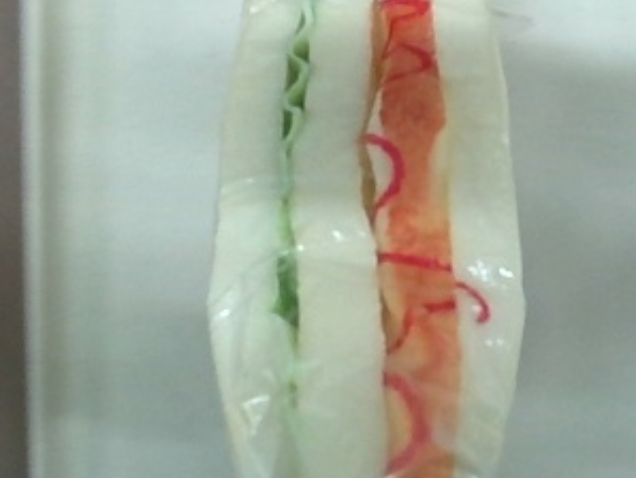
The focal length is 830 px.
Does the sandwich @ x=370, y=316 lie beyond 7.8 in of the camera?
Nope.
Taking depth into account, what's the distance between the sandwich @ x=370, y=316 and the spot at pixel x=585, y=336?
The 3D distance between the sandwich @ x=370, y=316 and the spot at pixel x=585, y=336 comes to 6.7 in.
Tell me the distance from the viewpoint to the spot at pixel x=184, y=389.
The camera depth at the spot at pixel x=184, y=389 is 11.1 in.
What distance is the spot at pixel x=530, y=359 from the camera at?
The spot at pixel x=530, y=359 sits 10.5 in from the camera.
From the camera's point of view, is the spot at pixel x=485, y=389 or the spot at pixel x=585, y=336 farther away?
Given the spot at pixel x=585, y=336 and the spot at pixel x=485, y=389, the farther one from the lens is the spot at pixel x=585, y=336.
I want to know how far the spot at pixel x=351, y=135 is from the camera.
Measured from the camera, the spot at pixel x=351, y=135 is 4.9 in away.
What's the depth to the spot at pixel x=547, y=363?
The range from the camera to the spot at pixel x=547, y=363 is 10.6 in.
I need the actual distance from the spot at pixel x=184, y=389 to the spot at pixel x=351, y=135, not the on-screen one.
Taking depth into account, the spot at pixel x=184, y=389 and the spot at pixel x=351, y=135 are 6.9 in apart.
